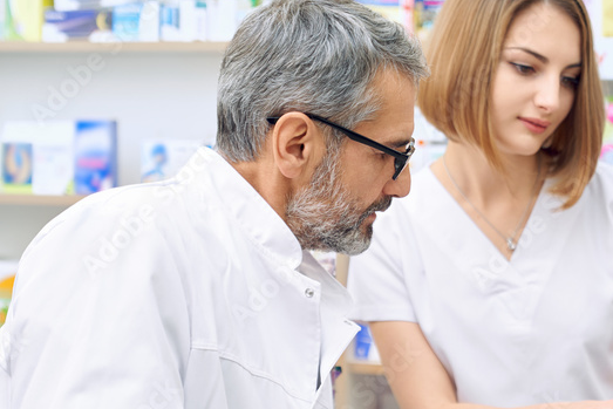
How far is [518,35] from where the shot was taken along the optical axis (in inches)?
65.2

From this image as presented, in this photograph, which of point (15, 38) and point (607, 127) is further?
point (15, 38)

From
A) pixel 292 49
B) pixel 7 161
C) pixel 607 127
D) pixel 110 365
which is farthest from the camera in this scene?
pixel 7 161

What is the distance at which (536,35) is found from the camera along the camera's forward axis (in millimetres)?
1644

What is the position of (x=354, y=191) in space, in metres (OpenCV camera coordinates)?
(0.06, -0.02, 1.22)

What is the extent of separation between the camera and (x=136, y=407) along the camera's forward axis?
3.05 ft

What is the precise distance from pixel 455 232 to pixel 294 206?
24.4 inches

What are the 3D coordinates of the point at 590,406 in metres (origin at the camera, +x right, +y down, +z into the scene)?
(0.41, 0.29, 1.40)

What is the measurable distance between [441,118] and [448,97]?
5cm

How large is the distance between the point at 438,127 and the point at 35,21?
83.2 inches

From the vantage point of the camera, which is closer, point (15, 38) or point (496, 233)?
point (496, 233)

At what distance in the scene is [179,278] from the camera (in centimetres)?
104

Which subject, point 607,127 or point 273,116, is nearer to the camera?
point 273,116

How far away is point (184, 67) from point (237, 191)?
8.40ft

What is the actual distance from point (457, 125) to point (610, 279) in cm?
38

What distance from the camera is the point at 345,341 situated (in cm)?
123

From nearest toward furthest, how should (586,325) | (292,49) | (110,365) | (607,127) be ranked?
1. (110,365)
2. (292,49)
3. (586,325)
4. (607,127)

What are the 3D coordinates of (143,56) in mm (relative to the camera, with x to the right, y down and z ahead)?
(-583, -531, 3699)

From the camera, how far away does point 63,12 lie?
11.3 feet

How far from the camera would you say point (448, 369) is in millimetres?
1721

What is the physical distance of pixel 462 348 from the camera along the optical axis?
5.57 ft

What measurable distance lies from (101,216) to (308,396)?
0.33 metres

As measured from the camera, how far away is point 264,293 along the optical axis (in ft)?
3.82
